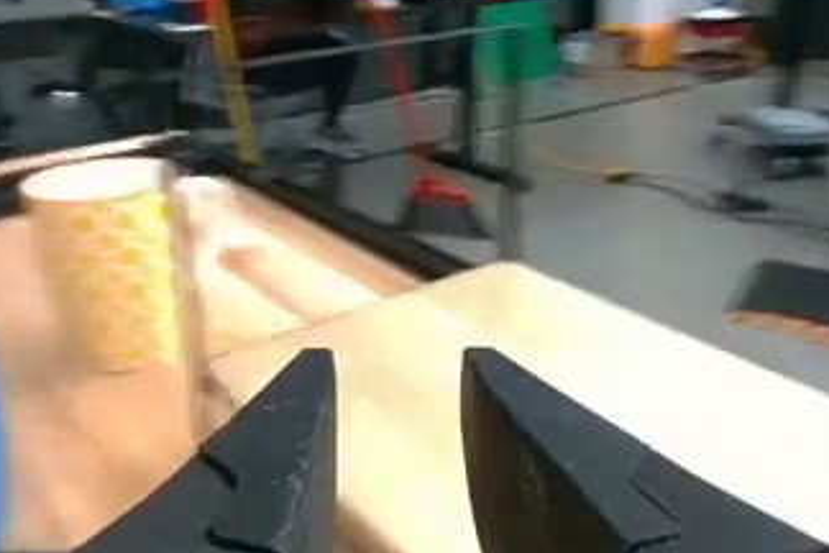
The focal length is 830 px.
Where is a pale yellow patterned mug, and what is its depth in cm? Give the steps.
Location: (98, 203)
Opposite edges: (48, 276), (174, 255)
Apparent size = sqrt((174 - 48)^2 + (276 - 255)^2) = 128 px
True size ≈ 6.9 cm
Distance from the camera = focal length * true size / apparent size = 830 * 6.9 / 128 = 44.7 cm
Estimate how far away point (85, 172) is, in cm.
47.2
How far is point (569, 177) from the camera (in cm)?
335.7
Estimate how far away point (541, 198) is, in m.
3.138
